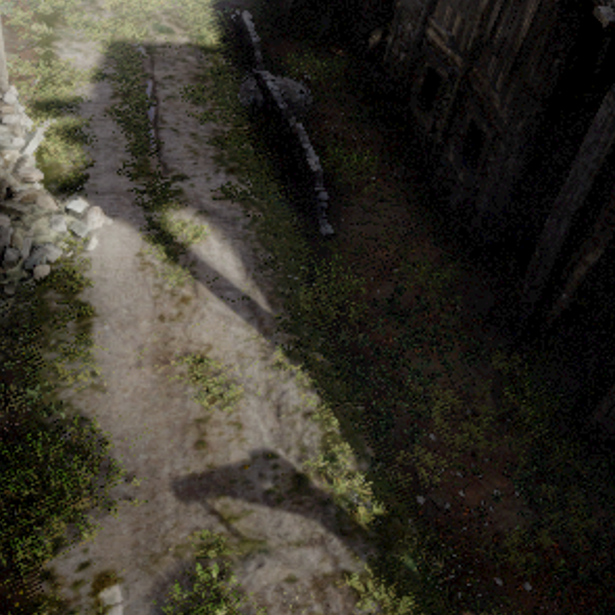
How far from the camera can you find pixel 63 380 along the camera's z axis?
33.5 feet

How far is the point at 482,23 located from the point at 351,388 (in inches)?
309

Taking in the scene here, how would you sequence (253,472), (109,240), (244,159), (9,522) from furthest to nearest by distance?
(244,159)
(109,240)
(253,472)
(9,522)

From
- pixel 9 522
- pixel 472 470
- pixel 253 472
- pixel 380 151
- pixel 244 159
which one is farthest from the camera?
pixel 380 151

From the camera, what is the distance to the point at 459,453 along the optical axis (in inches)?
413

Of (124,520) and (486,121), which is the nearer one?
(124,520)

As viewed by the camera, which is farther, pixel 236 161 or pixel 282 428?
pixel 236 161

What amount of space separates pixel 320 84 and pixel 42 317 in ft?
34.3

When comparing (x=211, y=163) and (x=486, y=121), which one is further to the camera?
(x=211, y=163)

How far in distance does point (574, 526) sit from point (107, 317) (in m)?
7.87

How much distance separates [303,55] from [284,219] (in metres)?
7.57

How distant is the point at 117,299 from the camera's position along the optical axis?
37.1 ft

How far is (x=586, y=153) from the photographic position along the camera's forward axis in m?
10.3

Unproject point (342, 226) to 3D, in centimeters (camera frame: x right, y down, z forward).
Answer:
(76, -173, 1397)

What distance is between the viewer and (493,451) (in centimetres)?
1063

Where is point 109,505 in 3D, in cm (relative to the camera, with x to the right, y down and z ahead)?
(-257, 257, 892)

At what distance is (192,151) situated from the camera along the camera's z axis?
14.7m

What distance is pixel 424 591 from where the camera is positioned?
8.84 metres

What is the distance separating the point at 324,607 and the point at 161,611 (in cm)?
196

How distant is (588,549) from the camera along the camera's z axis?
9.68 metres

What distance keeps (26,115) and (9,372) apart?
6622 mm

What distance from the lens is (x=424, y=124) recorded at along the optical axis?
610 inches

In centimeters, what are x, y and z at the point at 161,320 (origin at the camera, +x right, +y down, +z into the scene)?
(-242, 19, 1122)
